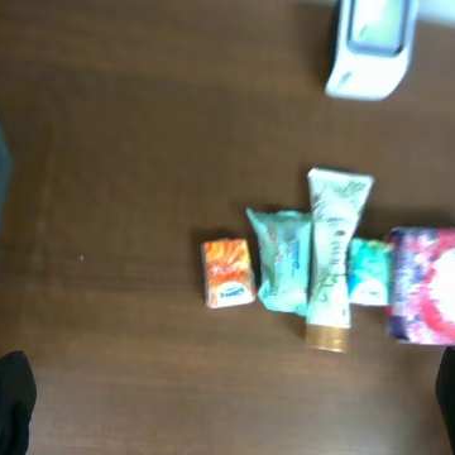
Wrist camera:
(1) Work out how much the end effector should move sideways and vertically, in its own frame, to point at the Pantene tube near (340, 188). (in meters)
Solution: right 0.123 m and down 0.104 m
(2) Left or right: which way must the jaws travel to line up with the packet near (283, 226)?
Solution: right
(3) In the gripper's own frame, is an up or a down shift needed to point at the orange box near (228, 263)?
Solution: down
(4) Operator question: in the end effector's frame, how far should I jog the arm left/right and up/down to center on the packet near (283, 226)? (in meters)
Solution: right 0.052 m and down 0.136 m
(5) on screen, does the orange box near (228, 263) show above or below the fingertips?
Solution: above
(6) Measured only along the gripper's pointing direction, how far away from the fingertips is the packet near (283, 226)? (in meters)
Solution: about 0.359 m
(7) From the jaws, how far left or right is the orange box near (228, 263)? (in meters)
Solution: left 0.013 m
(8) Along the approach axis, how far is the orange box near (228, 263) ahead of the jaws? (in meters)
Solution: about 0.335 m
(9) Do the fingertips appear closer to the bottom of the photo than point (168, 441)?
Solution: no
